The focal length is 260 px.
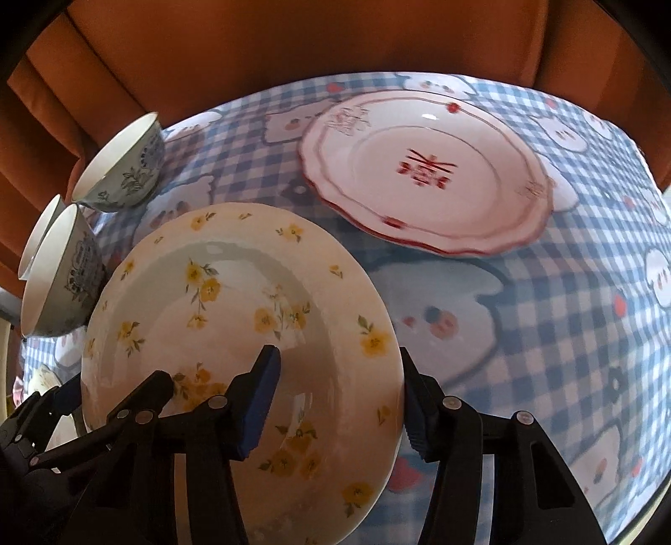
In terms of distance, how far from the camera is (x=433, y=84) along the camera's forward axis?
0.23 m

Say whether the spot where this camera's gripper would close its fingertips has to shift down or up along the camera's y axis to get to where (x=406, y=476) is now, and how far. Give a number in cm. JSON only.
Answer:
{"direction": "down", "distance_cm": 5.8}

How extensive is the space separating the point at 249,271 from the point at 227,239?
2.1 cm

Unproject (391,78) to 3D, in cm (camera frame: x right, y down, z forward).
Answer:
(7.3, -26.3, 24.1)

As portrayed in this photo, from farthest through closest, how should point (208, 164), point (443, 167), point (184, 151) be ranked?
point (184, 151) → point (208, 164) → point (443, 167)

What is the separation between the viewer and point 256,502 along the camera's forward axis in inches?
3.20

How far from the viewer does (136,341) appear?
13.1 cm

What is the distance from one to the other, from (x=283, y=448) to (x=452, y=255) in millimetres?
116

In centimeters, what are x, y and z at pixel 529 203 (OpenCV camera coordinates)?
(12.2, -5.2, 12.0)

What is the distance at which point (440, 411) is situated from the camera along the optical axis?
0.231 feet

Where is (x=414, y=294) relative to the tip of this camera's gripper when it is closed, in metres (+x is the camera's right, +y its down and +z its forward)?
(0.043, -0.033, 0.009)

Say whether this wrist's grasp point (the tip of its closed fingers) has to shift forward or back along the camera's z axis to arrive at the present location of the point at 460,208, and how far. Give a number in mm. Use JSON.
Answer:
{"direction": "forward", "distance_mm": 19}

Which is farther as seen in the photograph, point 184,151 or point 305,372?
point 184,151

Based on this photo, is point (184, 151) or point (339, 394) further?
point (184, 151)

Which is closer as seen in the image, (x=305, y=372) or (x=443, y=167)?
(x=305, y=372)

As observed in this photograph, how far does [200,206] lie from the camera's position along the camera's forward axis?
19.1 centimetres

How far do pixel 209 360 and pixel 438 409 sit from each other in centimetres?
11.6

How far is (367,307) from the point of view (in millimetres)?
101

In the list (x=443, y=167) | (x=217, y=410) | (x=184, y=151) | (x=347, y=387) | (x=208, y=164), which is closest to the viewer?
(x=217, y=410)

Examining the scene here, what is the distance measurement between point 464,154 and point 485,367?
15.7cm

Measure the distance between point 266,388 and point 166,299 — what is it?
3.92 inches

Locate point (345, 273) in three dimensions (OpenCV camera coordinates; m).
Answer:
(0.005, -0.006, 0.109)

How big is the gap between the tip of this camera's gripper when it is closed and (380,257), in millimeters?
63

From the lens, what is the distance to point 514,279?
0.432ft

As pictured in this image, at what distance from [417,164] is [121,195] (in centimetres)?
25.7

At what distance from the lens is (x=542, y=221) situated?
0.11 m

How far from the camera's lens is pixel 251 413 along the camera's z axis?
7.2 cm
